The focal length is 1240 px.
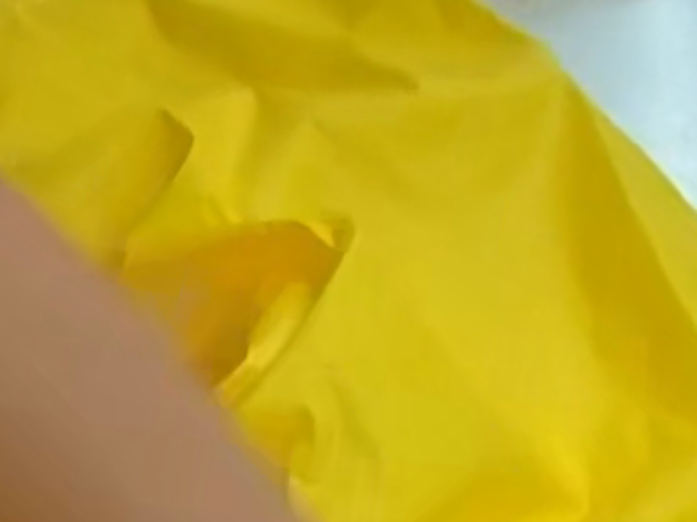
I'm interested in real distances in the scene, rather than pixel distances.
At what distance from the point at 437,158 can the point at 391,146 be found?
20 millimetres

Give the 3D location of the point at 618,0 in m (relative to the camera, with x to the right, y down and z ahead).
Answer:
(0.153, -0.148, 0.693)

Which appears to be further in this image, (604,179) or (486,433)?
(604,179)

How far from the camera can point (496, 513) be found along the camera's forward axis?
40.9 cm

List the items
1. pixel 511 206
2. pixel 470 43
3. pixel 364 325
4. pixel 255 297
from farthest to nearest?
pixel 470 43 → pixel 511 206 → pixel 255 297 → pixel 364 325

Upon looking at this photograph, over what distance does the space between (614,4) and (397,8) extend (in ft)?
0.51

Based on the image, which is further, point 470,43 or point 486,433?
point 470,43

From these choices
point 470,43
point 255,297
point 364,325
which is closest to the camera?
point 364,325

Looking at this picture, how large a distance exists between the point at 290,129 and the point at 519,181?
0.10 m

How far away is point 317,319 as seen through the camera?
0.38m

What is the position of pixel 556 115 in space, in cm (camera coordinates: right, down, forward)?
(8.9, -6.2, 52.7)

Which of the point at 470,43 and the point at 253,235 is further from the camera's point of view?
the point at 470,43

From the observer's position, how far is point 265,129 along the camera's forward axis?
1.676ft

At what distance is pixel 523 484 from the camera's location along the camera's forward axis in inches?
16.67

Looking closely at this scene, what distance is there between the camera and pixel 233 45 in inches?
22.54

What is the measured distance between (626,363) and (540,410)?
0.05 meters

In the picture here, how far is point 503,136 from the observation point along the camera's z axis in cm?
51.4

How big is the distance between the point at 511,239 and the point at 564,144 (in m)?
0.06

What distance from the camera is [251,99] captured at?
1.720 feet

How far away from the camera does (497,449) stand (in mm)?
421

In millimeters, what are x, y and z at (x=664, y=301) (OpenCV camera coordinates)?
(126, 16, 495)

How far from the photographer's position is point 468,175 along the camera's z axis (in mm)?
499

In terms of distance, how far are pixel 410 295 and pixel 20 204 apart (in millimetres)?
162
